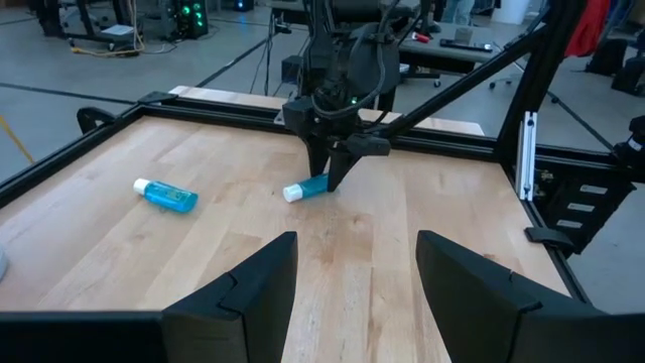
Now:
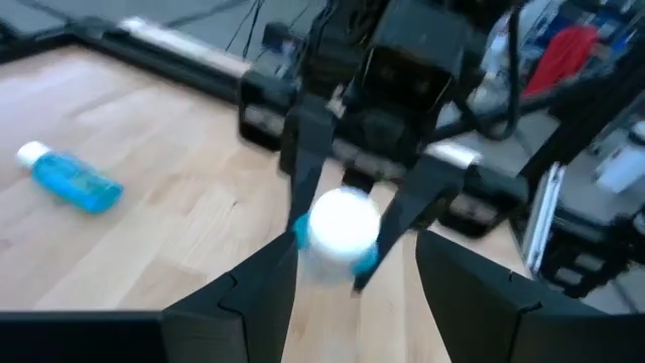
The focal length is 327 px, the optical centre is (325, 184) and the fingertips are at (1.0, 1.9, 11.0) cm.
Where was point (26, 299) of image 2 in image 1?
[156, 267]
